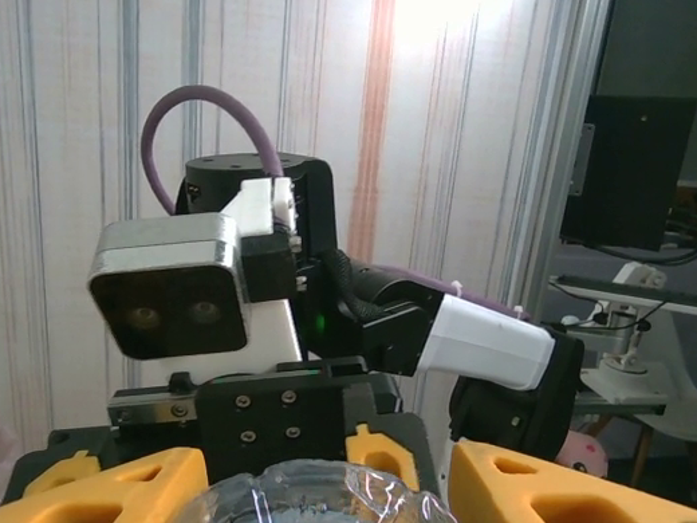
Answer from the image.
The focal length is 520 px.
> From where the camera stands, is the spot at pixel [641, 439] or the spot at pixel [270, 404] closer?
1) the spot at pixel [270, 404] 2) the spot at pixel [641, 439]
1)
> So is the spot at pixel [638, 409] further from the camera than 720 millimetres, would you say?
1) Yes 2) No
1)
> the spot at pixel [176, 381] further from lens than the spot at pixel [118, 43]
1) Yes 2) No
2)
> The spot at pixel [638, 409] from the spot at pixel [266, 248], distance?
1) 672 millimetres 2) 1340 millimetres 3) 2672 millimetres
2)
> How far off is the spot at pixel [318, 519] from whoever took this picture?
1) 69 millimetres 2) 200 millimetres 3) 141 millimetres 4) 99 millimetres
1)
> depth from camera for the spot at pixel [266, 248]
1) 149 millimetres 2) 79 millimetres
1)
